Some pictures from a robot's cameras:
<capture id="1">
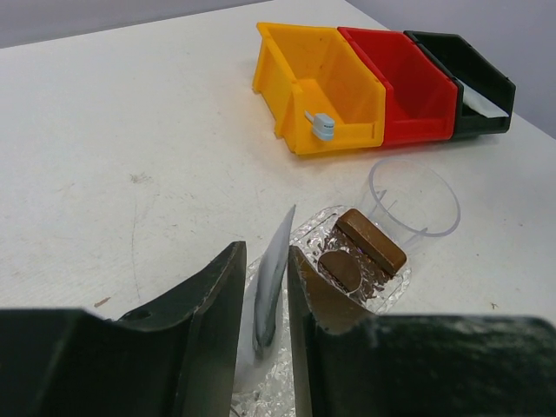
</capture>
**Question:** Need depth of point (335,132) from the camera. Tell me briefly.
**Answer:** Point (335,132) sits about 39.1 centimeters away.

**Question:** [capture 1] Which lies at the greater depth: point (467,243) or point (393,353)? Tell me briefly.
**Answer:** Looks like point (467,243).

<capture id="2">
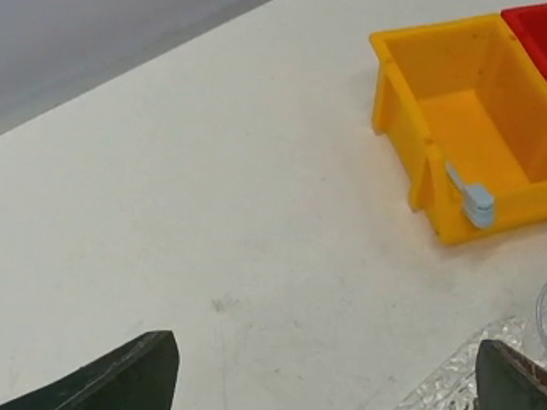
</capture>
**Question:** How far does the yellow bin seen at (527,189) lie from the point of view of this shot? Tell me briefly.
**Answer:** Depth: 46.4 centimeters.

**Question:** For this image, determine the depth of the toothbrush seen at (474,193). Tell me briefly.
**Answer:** The toothbrush seen at (474,193) sits about 43.6 centimeters away.

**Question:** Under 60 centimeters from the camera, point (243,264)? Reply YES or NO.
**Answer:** YES

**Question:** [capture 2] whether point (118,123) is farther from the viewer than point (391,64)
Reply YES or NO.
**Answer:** YES

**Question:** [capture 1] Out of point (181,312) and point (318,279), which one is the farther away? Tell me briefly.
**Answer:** Probably point (318,279).

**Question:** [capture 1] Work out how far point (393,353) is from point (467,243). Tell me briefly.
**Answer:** About 42.5 centimeters, straight-line.

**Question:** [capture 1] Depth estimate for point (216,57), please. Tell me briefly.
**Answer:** Maybe 49.9 centimeters.

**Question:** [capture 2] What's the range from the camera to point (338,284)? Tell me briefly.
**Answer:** The depth is 47.1 centimeters.

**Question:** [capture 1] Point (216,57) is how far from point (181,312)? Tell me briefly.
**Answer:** Close to 49.7 centimeters.

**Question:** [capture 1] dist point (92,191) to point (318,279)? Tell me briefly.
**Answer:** They're about 29.3 centimeters apart.

